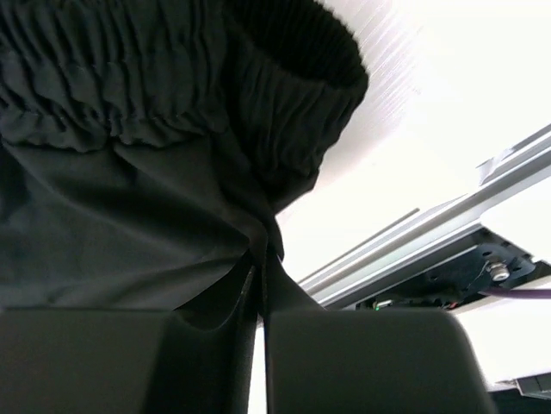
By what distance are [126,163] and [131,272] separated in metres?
0.06

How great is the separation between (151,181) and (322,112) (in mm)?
79

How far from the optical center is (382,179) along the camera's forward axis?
178 mm

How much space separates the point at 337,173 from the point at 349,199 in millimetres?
24

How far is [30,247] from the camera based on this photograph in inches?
6.75

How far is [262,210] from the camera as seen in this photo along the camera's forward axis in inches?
5.80

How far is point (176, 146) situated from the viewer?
5.25 inches

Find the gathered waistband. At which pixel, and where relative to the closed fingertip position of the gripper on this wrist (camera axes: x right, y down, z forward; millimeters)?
[130,78], offset (-44, -63, -33)

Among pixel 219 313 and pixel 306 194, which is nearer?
pixel 219 313

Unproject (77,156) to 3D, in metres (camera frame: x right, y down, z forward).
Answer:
(-0.082, -0.023, 0.138)

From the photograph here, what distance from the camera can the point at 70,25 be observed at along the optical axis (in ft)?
0.34

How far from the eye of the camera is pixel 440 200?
0.650 ft

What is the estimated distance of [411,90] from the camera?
13.5 cm

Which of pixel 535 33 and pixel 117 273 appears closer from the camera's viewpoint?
pixel 535 33

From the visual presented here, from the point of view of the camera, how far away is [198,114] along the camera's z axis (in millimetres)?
126

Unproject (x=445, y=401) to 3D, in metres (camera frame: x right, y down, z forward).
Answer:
(0.014, 0.016, 0.028)

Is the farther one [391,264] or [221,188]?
[391,264]

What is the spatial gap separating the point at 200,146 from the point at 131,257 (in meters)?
0.07
